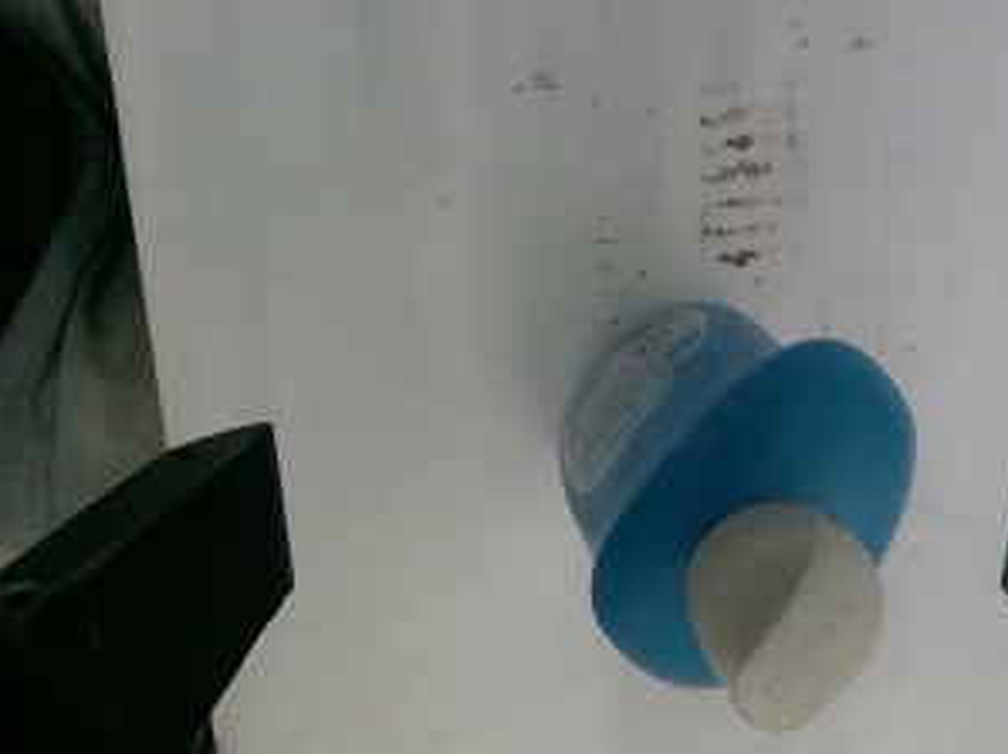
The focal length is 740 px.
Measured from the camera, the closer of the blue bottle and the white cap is the white cap.
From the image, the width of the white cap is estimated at 31 mm.
